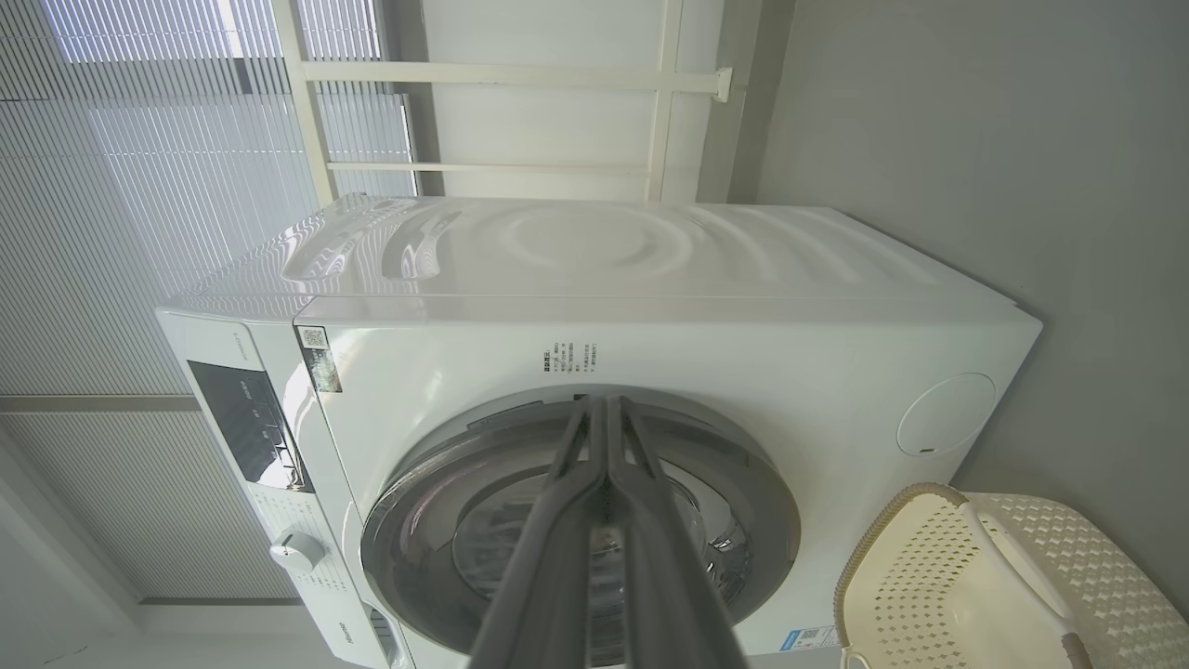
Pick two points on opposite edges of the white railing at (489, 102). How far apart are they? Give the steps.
Actual span ≈ 90.4 cm
Edges: (293, 102), (672, 102)
Span in pixels = 672 - 293 = 379 px
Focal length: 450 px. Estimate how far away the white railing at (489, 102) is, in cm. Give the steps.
Distance from the camera = focal length * actual span / span in pixels = 450 * 90.4 / 379 = 107.3 cm
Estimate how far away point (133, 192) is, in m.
1.285
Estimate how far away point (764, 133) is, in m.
1.027
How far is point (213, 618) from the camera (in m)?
2.139
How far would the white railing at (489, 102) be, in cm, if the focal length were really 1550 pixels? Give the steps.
Distance from the camera = focal length * actual span / span in pixels = 1550 * 90.4 / 379 = 369.7 cm
